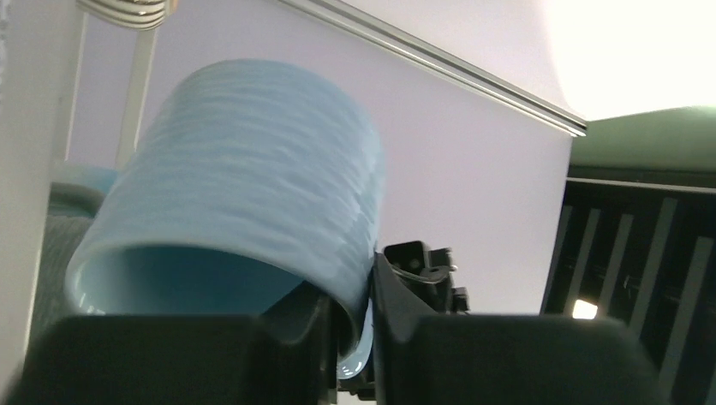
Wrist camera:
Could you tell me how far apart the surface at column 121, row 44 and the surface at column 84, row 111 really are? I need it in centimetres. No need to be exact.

9 centimetres.

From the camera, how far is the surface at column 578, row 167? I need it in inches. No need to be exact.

73 inches.

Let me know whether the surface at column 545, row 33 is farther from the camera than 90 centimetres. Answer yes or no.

No.

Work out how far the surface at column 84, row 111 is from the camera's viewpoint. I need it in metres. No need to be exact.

0.45 metres.

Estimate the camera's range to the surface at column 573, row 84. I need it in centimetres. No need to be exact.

69 centimetres.

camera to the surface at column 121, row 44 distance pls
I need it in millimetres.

455 millimetres.

